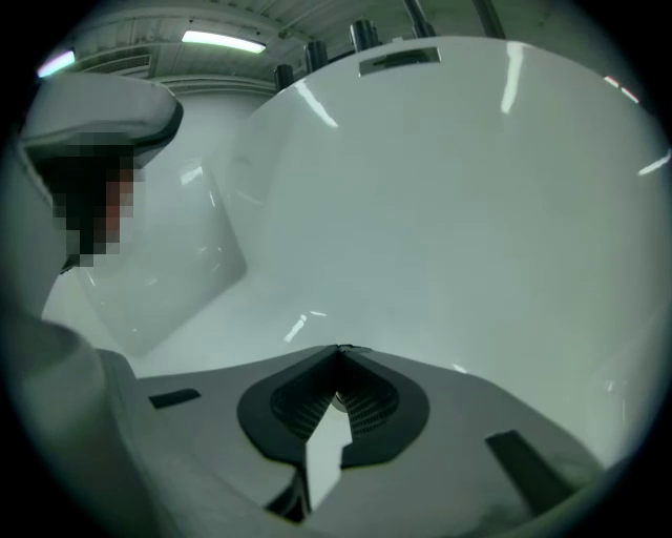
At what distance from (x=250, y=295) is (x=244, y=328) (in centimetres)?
13.8

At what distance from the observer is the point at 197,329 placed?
506 millimetres

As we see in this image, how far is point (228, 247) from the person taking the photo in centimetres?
47.0

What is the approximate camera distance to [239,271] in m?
0.47

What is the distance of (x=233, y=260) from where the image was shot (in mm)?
470

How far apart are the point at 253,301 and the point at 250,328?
0.11 m

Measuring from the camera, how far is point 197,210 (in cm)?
45.0

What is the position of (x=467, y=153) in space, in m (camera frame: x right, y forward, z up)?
(0.183, 0.154, 0.152)

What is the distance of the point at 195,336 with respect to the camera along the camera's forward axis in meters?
0.51

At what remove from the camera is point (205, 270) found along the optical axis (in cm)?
48.3

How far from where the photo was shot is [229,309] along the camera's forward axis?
49.4 centimetres

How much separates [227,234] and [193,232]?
154mm

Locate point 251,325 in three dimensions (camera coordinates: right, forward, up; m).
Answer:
(-0.286, 0.485, -0.211)

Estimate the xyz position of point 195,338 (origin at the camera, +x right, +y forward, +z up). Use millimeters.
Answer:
(-601, 513, -326)

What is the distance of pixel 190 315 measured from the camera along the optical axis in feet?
1.62

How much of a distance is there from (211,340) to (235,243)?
1.399 feet
